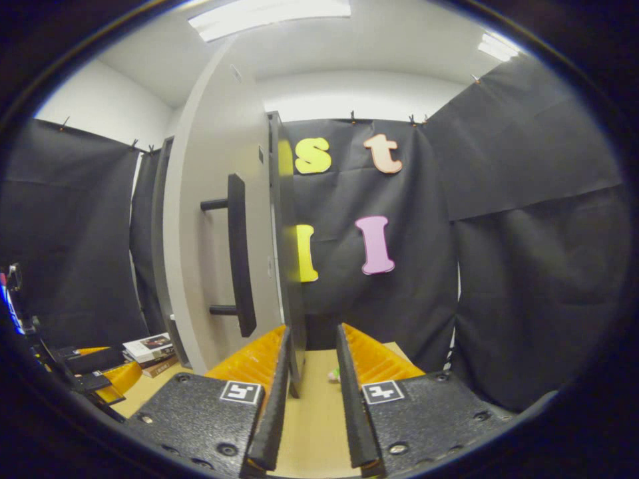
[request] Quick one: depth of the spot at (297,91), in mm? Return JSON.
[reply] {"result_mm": 1159}
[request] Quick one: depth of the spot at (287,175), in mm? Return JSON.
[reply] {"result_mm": 609}
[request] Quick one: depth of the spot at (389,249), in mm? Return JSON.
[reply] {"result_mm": 995}
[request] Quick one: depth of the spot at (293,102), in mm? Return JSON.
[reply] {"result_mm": 1143}
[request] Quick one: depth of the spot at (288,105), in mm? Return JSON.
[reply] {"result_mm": 1140}
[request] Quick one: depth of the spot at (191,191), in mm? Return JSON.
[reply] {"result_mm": 134}
